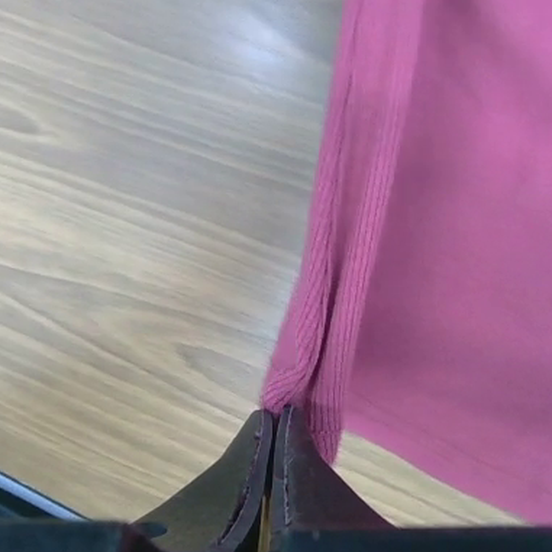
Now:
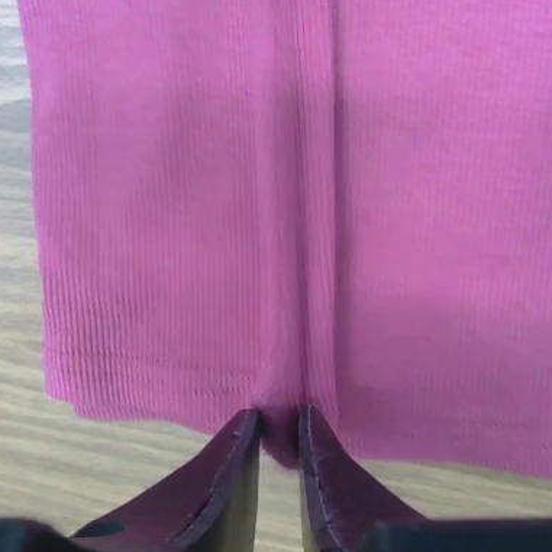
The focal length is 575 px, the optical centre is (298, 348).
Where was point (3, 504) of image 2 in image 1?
hidden
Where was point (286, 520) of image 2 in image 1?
out of view
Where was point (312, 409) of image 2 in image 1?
on the gripper
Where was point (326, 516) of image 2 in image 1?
on the gripper
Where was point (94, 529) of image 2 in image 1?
on the gripper
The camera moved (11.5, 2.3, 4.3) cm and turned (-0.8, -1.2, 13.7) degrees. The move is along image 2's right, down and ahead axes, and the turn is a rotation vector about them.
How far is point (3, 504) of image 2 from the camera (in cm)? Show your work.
Same point in image 1: hidden, so can't triangulate
Depth: about 22.5 cm
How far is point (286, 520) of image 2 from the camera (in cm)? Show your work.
Same point in image 1: out of view, so can't triangulate
Depth: about 19.2 cm
